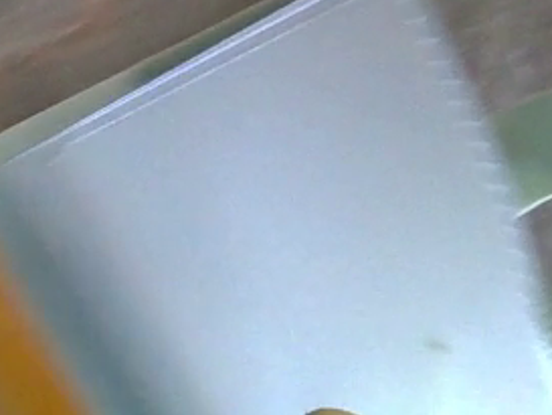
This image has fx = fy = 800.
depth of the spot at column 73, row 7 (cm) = 12
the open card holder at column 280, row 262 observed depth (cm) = 13
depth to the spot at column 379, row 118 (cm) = 14
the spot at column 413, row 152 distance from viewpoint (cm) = 14
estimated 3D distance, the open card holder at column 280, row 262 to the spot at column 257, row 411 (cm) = 2
